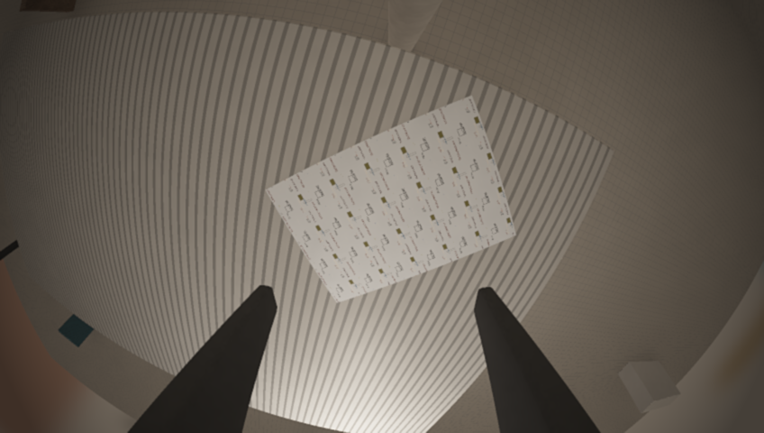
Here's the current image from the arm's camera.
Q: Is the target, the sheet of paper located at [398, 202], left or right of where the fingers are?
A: Confirmed: right.
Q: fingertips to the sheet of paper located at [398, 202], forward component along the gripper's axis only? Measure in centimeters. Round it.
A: 29 cm.
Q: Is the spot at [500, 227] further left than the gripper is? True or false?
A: false
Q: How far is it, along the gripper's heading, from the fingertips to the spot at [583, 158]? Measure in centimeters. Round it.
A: I'd say 29 cm.
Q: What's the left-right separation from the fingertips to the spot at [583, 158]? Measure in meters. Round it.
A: Something like 0.29 m to the right.
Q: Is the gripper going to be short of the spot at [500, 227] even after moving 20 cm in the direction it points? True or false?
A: true
